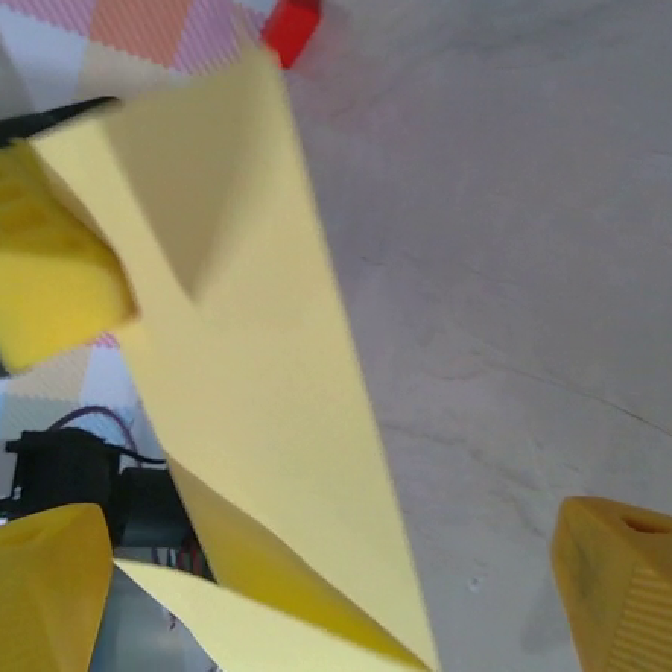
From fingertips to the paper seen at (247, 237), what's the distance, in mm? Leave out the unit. 47
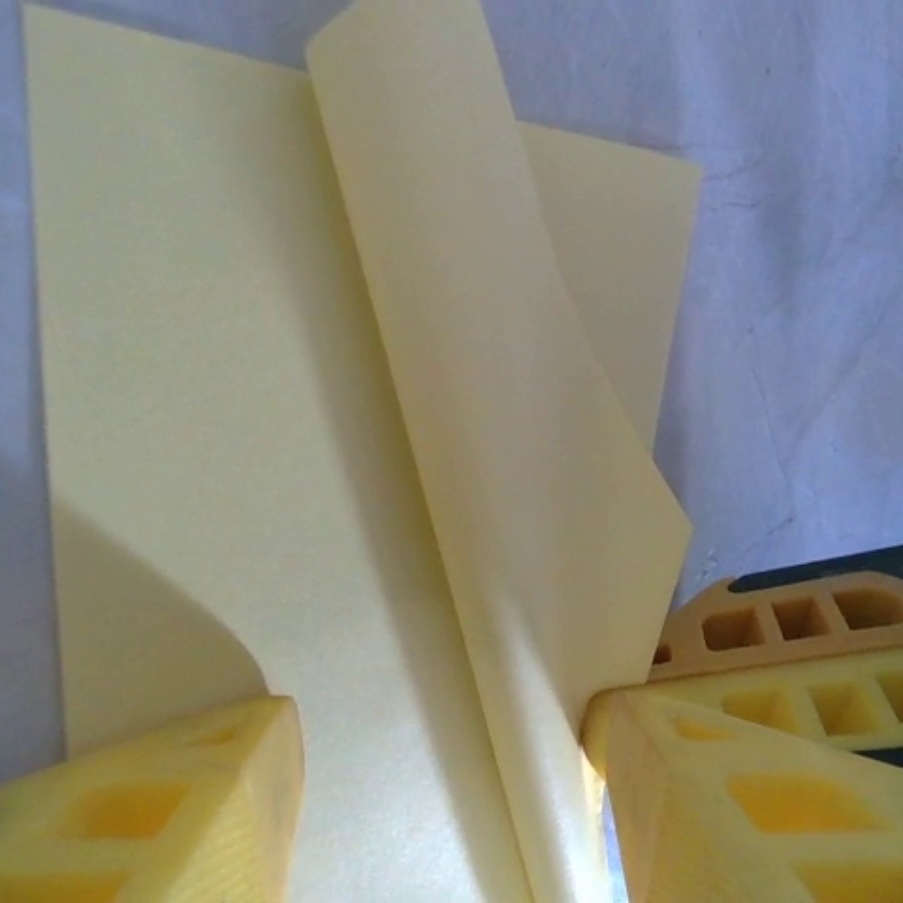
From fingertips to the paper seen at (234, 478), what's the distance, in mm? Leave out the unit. 42
